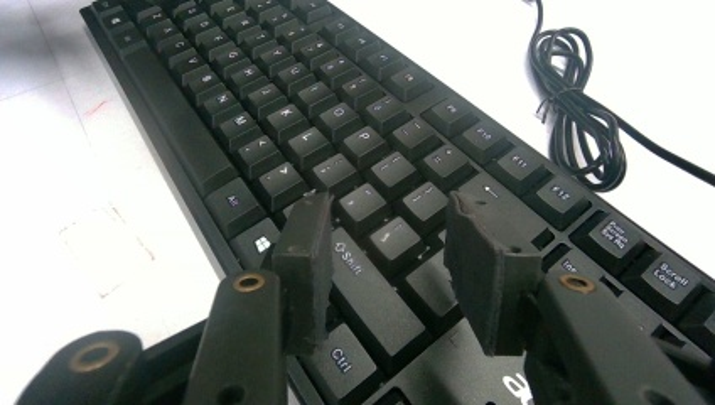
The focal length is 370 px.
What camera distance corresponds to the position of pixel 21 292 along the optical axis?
0.464 ft

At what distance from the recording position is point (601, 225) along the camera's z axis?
12.7cm

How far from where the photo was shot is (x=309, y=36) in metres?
0.197

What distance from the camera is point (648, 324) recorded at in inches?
4.31

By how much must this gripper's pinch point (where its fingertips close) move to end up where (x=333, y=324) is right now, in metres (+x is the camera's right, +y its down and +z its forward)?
(-0.016, 0.032, 0.003)

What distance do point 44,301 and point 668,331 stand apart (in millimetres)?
216

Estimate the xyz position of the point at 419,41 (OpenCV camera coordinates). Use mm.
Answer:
(39, -101, 230)

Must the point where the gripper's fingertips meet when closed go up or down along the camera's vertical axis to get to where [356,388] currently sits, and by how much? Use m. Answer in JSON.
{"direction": "down", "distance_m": 0.047}

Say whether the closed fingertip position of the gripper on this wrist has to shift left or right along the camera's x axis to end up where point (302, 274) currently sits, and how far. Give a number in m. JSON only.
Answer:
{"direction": "left", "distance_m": 0.020}

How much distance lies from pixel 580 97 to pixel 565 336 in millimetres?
161

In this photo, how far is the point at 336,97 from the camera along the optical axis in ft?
0.577

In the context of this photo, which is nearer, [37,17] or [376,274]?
[376,274]

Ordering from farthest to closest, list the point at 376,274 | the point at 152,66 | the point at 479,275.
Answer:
the point at 152,66 > the point at 376,274 > the point at 479,275

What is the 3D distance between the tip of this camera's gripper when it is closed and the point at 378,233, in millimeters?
17

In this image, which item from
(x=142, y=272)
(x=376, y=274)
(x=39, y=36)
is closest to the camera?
(x=376, y=274)

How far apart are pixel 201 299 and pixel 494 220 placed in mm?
111

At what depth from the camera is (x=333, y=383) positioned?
0.104 m

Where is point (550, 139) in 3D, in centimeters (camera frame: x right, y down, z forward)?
(9.7, -3.1, 18.2)

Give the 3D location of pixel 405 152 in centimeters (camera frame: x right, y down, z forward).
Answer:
(2.0, -2.0, 15.2)

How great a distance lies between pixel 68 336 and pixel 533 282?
0.155 meters

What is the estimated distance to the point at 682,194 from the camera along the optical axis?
161 millimetres

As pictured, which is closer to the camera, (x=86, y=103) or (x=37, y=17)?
(x=86, y=103)

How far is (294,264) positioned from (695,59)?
275 millimetres

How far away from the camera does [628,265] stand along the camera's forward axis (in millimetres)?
122

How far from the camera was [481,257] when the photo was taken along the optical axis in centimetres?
7.6

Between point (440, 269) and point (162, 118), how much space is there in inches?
5.58

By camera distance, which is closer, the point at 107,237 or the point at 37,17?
the point at 107,237
